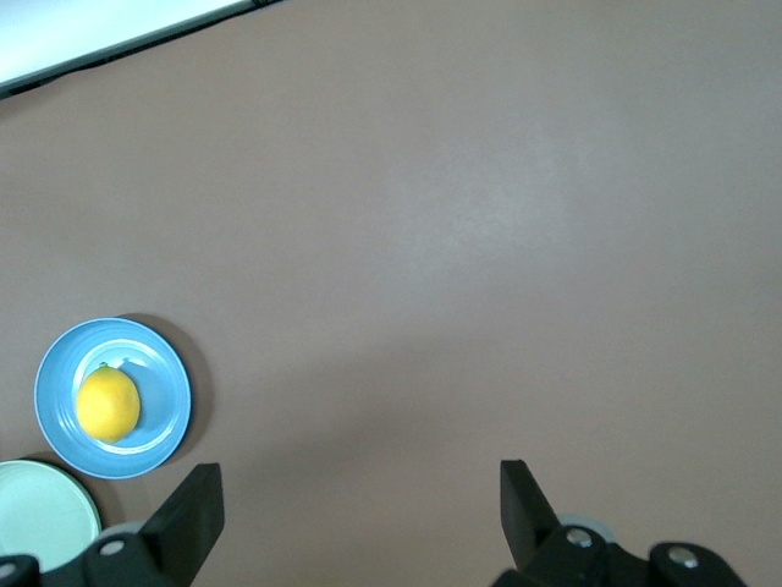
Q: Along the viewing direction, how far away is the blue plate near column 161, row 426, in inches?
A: It's about 23 in away.
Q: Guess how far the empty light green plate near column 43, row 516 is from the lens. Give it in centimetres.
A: It's 60 cm away.
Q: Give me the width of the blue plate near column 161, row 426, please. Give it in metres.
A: Around 0.20 m, I'd say.
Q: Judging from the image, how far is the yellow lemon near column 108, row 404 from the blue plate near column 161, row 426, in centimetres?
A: roughly 7 cm
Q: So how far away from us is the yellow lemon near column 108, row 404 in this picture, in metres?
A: It's about 0.53 m away.
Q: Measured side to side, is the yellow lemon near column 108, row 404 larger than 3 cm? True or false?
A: true
